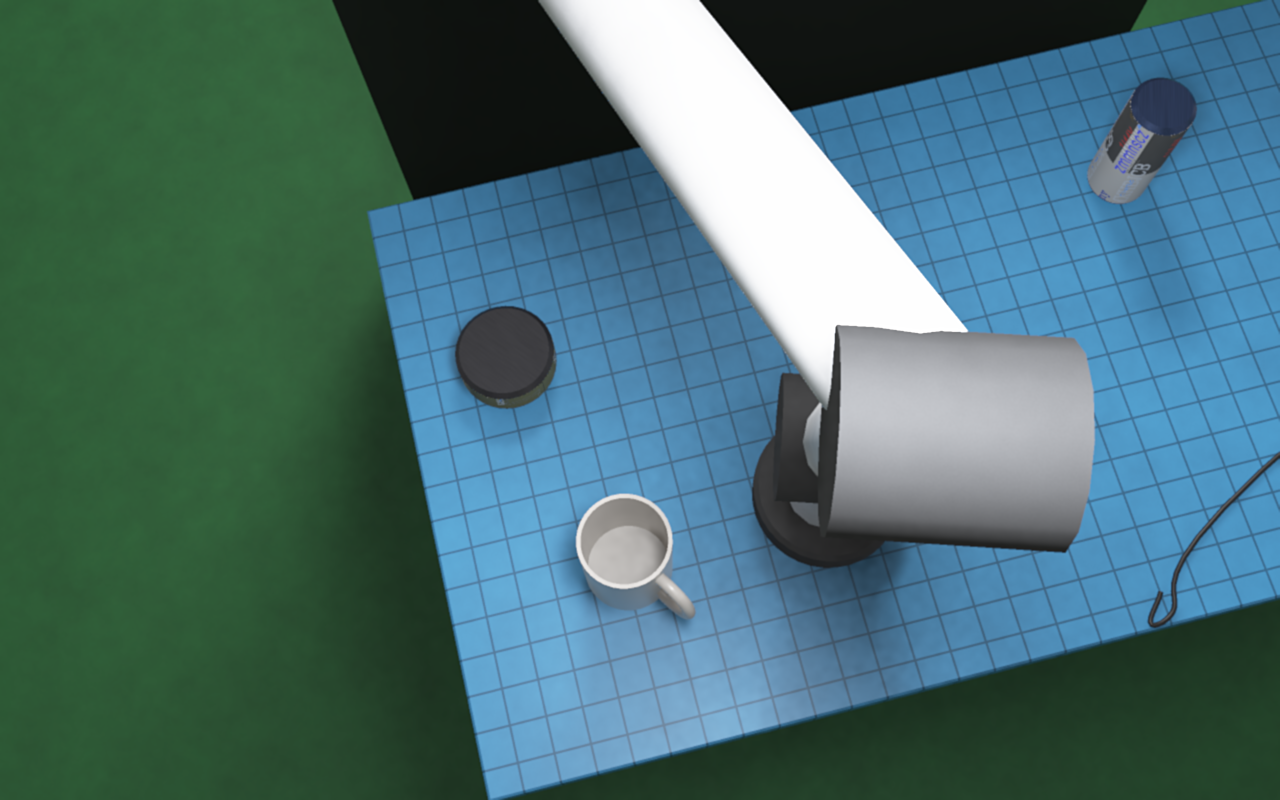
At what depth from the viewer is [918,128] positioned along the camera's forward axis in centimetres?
126.6

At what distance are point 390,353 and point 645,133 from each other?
52.62 inches

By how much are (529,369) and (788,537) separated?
0.851ft

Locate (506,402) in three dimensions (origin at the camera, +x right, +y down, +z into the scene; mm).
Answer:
(-114, 2, 1171)

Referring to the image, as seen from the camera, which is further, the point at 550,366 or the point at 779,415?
the point at 550,366

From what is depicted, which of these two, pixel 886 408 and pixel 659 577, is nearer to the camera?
pixel 886 408

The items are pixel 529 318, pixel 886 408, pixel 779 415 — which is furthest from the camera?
pixel 529 318

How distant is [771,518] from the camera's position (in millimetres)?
1121

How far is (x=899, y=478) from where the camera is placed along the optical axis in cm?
56.3

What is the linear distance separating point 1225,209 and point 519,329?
641 mm

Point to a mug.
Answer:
(630,555)

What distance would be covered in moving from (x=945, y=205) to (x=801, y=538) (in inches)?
13.64

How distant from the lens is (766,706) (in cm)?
110.9

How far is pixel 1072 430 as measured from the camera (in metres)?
0.558

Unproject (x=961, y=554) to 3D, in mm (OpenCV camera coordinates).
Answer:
(267, 128, 1143)

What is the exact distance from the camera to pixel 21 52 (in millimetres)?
2174

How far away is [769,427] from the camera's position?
46.51 inches

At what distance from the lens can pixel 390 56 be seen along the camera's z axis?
1.635m
